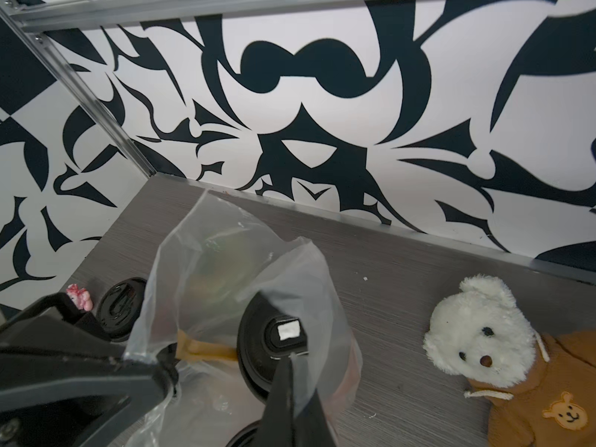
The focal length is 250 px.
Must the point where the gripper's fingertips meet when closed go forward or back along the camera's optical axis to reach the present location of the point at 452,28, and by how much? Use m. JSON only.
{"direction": "forward", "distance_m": 0.180}

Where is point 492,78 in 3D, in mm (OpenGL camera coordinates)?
(226, 157, -294)

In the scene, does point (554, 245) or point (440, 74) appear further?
point (554, 245)

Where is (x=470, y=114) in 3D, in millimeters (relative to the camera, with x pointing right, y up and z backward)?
(228, 134, -334)

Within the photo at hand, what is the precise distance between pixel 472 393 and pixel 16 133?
991mm

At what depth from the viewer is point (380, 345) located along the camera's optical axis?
439 mm

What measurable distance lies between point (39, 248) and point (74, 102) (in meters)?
0.360

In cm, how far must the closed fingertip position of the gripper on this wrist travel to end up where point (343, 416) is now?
38.8

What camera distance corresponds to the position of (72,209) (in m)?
0.681

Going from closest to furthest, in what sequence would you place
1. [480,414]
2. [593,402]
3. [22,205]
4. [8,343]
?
[8,343] → [593,402] → [480,414] → [22,205]

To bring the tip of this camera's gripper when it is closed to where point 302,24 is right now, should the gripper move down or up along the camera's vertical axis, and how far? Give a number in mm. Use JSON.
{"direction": "up", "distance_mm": 295}

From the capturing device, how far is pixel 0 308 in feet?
1.936

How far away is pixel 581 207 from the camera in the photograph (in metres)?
0.367

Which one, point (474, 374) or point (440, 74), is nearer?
point (440, 74)

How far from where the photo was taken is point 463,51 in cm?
28.5

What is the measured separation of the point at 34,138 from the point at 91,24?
329 mm

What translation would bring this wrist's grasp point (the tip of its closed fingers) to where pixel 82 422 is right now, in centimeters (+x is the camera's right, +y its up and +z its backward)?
(-10.4, -3.9, -2.5)

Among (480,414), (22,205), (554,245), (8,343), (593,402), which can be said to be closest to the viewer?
(8,343)

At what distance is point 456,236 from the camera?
51.2 cm

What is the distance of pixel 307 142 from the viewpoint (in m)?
0.492

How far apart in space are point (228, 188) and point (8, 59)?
1.671 ft

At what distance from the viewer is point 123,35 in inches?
18.34

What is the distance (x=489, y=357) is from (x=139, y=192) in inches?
35.22

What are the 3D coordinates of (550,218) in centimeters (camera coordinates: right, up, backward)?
(40.0, 0.7, -40.0)

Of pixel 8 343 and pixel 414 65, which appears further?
pixel 414 65

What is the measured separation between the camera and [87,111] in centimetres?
66.1

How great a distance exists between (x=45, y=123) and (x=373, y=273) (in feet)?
2.714
